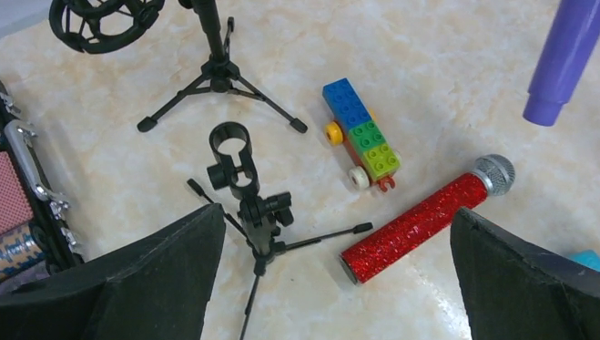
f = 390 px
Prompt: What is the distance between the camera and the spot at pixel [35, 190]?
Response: It's about 40.0 cm away.

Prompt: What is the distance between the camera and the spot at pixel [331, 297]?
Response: It's about 42.6 cm away.

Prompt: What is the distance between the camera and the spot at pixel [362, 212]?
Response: It's about 46.2 cm away.

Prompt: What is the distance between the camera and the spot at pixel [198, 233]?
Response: It's about 12.7 cm away.

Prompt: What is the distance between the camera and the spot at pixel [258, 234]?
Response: It's about 29.7 cm away.

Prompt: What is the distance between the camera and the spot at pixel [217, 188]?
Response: It's about 27.6 cm away.

